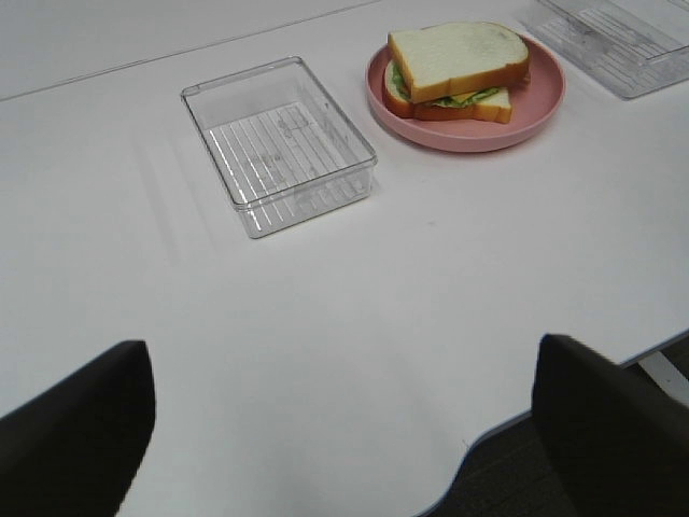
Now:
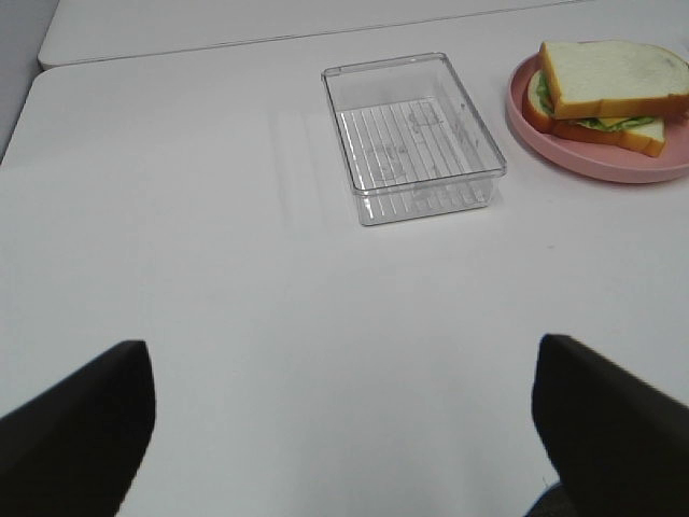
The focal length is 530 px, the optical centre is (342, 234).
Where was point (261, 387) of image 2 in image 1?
[174, 426]
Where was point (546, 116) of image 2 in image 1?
[405, 102]
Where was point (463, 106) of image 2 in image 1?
[327, 104]
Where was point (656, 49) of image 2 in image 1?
[488, 24]
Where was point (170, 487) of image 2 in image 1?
out of view
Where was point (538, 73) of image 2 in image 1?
[391, 63]
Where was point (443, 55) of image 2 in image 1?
[298, 59]
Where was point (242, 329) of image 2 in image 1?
hidden
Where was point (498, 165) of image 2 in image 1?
[369, 155]
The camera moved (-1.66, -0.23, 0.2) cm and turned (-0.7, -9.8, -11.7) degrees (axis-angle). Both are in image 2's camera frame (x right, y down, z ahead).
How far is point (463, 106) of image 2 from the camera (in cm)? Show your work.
Same point in image 1: (327, 104)
Lens distortion: small
Without the rotation = (327, 104) rotated by (0.7, 9.8, 11.7) degrees = (446, 104)
Disparity in x = 446 - 463 = -17 px
Pixels from centre = 446 - 342 = 104 px
Depth = (focal length × move right - pixels from centre × move ahead) / disparity = (530 × (-1.66) - 104 × 0.2) / (-17) = (-879.8 - 20.8) / (-17) = -900.6 / (-17) = 53.0 cm
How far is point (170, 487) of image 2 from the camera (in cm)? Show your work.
Same point in image 1: out of view, so can't triangulate
Estimated depth ≈ 34.0 cm
